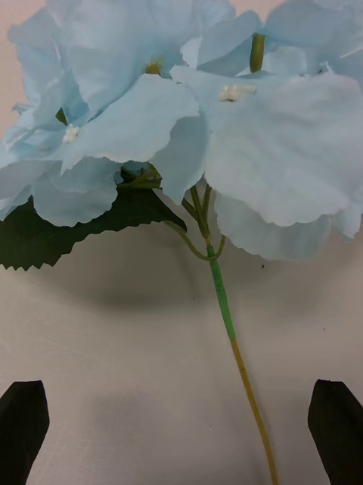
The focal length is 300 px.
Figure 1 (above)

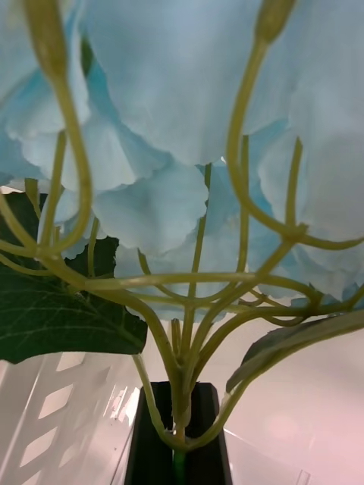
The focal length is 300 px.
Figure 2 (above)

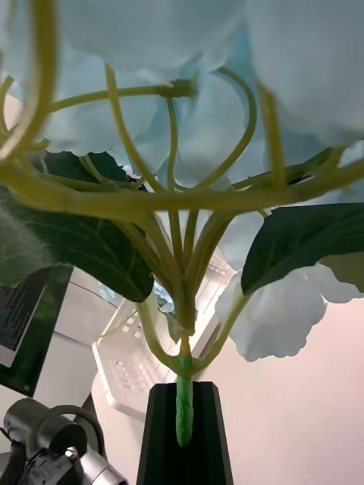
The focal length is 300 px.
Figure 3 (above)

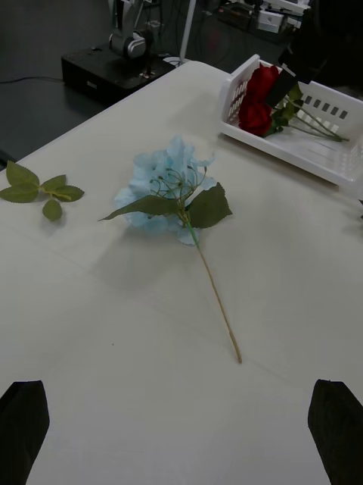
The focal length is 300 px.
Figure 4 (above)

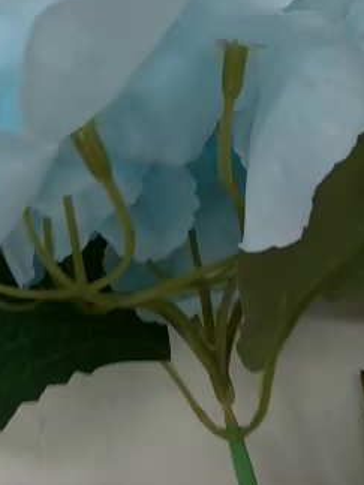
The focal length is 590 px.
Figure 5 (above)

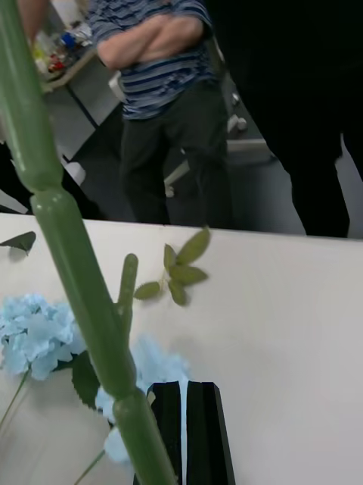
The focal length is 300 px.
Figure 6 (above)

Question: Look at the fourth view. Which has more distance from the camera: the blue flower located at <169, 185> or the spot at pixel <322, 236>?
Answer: spot at pixel <322, 236>

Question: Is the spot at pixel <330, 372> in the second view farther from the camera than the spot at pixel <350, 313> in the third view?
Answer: No

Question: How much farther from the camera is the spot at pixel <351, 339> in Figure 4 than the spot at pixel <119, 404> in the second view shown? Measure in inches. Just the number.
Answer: 8.5

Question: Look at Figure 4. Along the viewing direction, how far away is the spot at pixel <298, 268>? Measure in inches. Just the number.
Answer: 19.2

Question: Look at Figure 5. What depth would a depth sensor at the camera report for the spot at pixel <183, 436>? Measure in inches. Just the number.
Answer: 7.0

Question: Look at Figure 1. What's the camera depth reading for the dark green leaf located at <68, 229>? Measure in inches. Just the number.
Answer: 4.0

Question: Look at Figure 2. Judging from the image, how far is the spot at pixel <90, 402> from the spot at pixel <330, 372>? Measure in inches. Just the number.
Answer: 6.2

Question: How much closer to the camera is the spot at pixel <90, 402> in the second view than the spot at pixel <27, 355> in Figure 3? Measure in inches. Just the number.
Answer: 43.1

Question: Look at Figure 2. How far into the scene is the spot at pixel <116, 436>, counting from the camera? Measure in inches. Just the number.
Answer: 8.1

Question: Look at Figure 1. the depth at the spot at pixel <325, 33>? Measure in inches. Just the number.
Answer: 3.6

